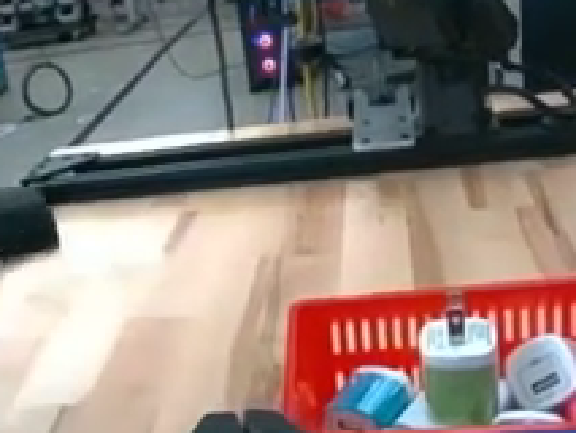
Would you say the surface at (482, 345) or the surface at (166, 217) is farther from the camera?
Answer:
surface at (166, 217)
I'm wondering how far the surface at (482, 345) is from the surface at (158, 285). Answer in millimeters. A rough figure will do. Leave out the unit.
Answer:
285
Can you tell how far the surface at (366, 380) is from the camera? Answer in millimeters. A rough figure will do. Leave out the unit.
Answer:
393
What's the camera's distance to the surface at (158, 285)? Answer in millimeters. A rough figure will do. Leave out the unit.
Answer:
589
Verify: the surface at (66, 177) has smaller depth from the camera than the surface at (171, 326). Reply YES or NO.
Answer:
NO
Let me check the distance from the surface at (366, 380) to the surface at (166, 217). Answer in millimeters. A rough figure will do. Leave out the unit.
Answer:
344
